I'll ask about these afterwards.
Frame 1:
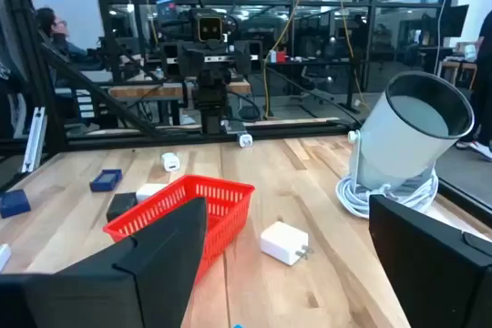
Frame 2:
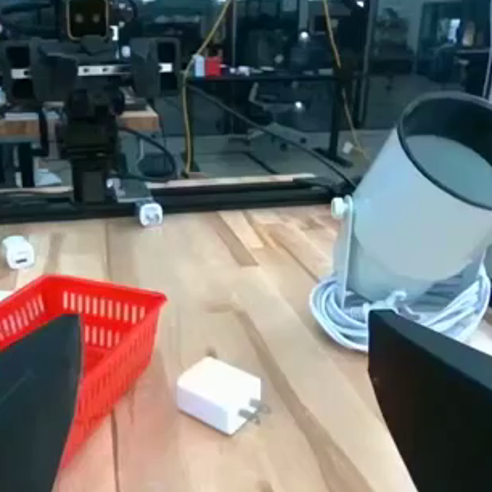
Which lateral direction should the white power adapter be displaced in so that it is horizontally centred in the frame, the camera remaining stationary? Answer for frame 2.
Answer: right
